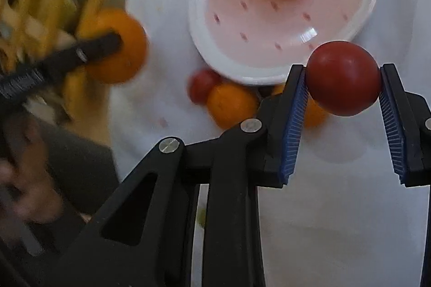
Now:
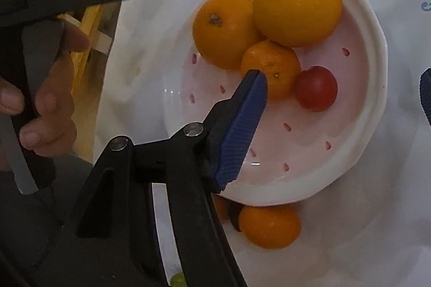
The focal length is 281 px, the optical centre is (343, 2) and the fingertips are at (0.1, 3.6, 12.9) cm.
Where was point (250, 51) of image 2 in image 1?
out of view
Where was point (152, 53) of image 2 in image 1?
out of view
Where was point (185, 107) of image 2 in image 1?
[210, 25]
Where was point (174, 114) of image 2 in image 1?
[200, 32]
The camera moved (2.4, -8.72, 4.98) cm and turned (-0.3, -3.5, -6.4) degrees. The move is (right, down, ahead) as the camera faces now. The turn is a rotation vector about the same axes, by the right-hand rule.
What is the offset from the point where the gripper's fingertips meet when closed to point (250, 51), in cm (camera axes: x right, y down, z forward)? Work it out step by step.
Same point in image 1: out of view, so can't triangulate
Estimated depth ≈ 19.2 cm
Right of the camera ≈ -6.7 cm
Down from the camera ≈ 3.5 cm
Offset = (right, down, depth) - fingertips = (-6.7, 3.5, 19.2) - (0.1, 3.6, 12.9) = (-6.8, -0.1, 6.3) cm
Between the fingers? no
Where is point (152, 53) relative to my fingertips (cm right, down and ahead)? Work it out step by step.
Same point in image 1: out of view, so can't triangulate
Estimated depth ≈ 24.2 cm
Right of the camera ≈ -20.1 cm
Down from the camera ≈ 5.4 cm
Offset = (right, down, depth) - fingertips = (-20.1, 5.4, 24.2) - (0.1, 3.6, 12.9) = (-20.2, 1.8, 11.3) cm
Between the fingers? no
